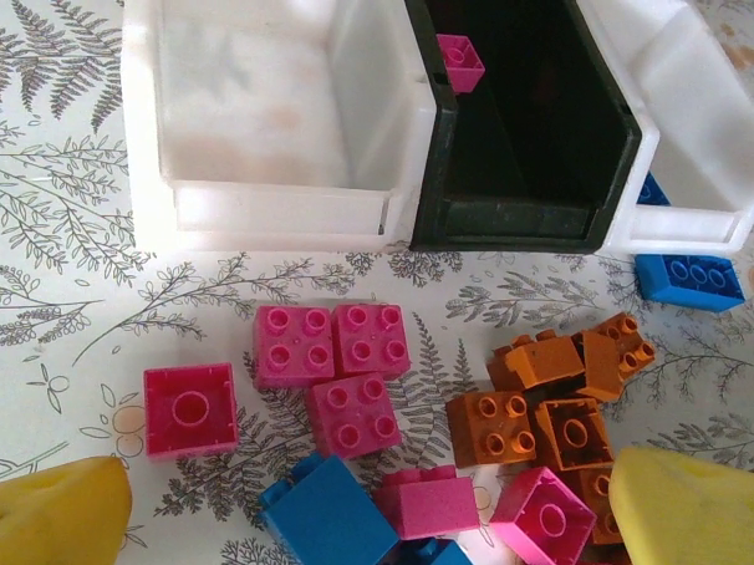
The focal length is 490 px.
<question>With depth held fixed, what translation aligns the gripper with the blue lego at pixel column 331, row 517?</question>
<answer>left: 1.2 cm; down: 7.0 cm</answer>
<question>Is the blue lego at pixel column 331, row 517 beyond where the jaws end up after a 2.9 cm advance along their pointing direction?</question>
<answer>yes</answer>
